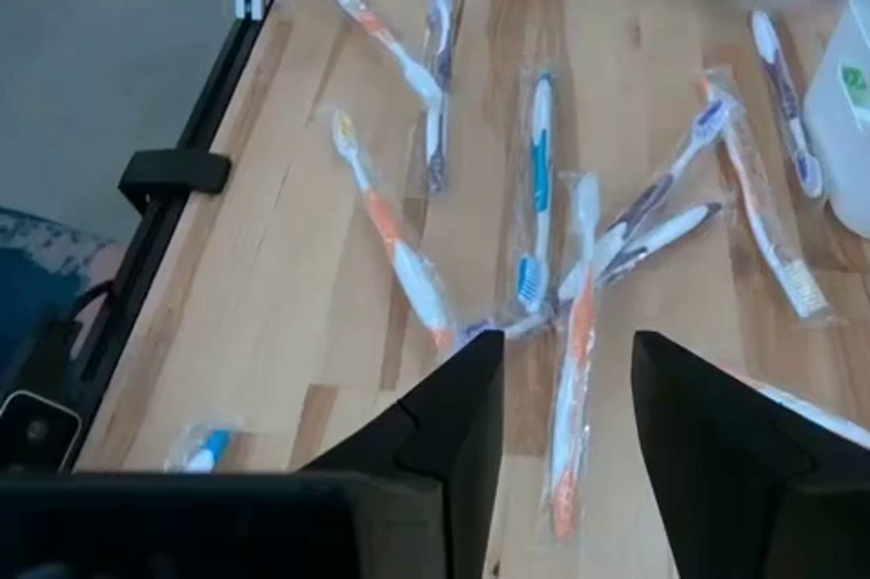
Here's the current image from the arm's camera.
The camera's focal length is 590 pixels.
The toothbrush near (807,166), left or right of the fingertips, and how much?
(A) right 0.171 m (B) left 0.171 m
A
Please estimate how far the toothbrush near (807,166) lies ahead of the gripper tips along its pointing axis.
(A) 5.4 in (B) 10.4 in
B
